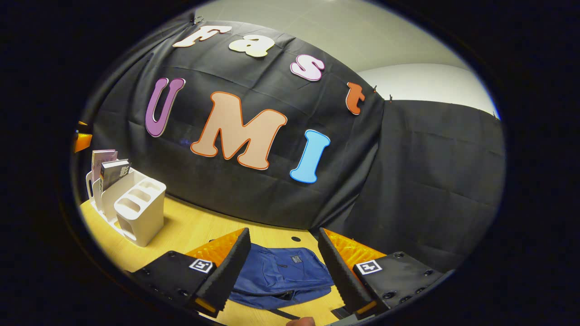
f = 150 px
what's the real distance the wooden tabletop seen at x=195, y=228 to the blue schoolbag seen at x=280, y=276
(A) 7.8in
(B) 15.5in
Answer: (B) 15.5in
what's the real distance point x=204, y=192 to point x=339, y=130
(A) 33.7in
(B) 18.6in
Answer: (A) 33.7in
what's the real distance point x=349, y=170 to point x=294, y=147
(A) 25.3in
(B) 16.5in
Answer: (B) 16.5in
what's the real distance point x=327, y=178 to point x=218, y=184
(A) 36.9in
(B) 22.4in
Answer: (B) 22.4in
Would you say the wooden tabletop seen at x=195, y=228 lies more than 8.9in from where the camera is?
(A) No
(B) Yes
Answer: (B) Yes
